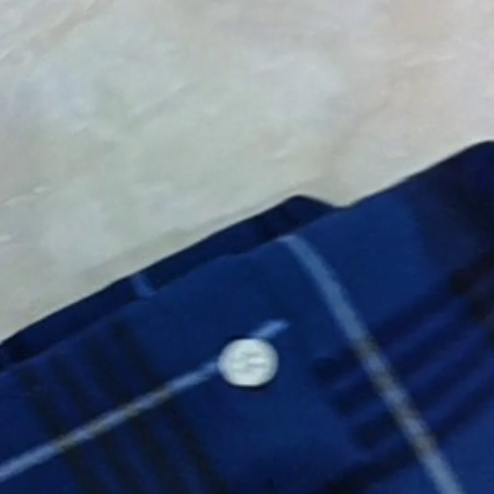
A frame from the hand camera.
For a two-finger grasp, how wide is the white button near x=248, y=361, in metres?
0.015 metres

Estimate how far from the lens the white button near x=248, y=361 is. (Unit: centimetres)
15.7 centimetres

